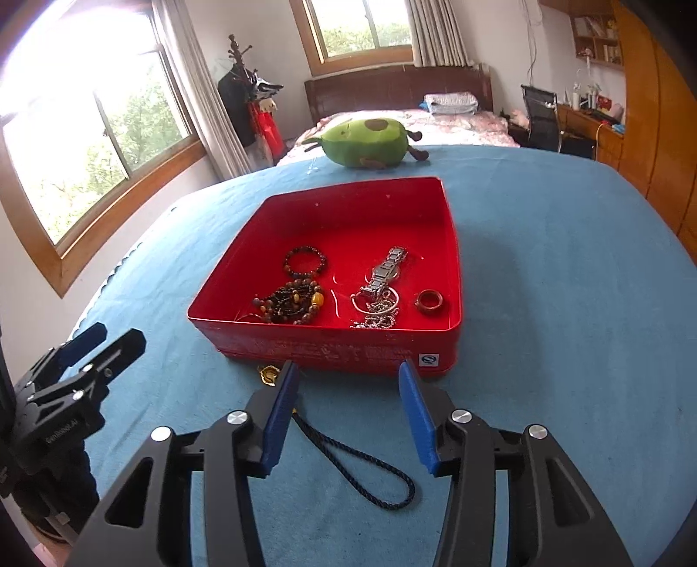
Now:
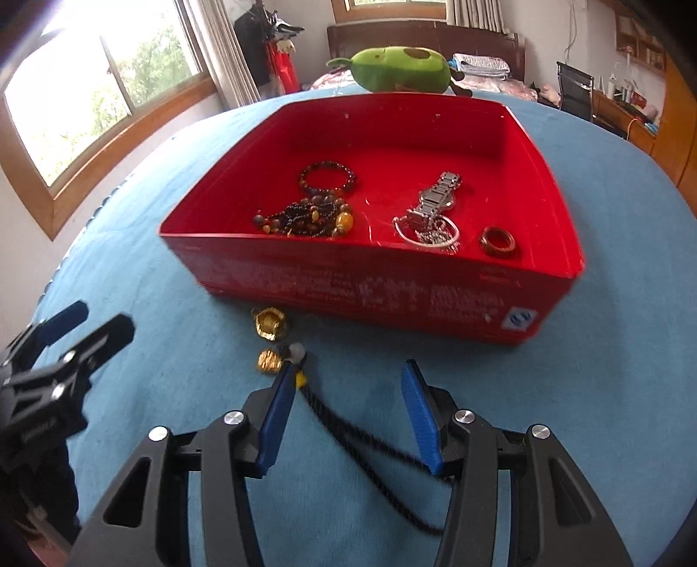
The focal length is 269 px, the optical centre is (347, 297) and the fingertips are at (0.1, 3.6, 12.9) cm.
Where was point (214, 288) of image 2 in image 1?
[229, 353]
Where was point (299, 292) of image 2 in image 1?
[286, 354]
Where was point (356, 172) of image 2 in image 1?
[326, 255]
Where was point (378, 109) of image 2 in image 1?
[341, 197]
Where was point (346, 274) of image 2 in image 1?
[315, 343]
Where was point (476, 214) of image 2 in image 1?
[415, 280]
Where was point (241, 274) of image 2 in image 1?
[248, 344]
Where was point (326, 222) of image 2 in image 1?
[304, 301]
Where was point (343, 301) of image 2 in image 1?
[314, 358]
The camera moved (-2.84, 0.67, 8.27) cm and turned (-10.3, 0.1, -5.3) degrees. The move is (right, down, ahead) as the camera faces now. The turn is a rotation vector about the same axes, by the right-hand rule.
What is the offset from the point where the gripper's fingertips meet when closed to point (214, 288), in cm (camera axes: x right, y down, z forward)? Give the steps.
In image 1: (229, 353)
Lens distortion: too large to triangulate
Estimated depth ≈ 18.3 cm
Right of the camera ≈ -9.9 cm
Down from the camera ≈ -0.6 cm
Offset = (right, down, depth) − fingertips = (-9.9, -0.6, 18.3) − (0.1, 3.6, 12.9) = (-10.0, -4.2, 5.4) cm
Between the fingers? no
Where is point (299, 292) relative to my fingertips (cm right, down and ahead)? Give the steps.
In image 1: (286, 354)
Lens distortion: too large to triangulate
Estimated depth ≈ 15.0 cm
Right of the camera = (x − centre x) × depth / focal length = (299 − 347) × 15.0 / 269 = -2.7 cm
Down from the camera = (y − centre y) × depth / focal length = (292 − 297) × 15.0 / 269 = -0.3 cm
Offset = (right, down, depth) − fingertips = (-2.7, -0.3, 15.0) − (0.1, 3.6, 12.9) = (-2.8, -3.9, 2.1) cm
Between the fingers? no
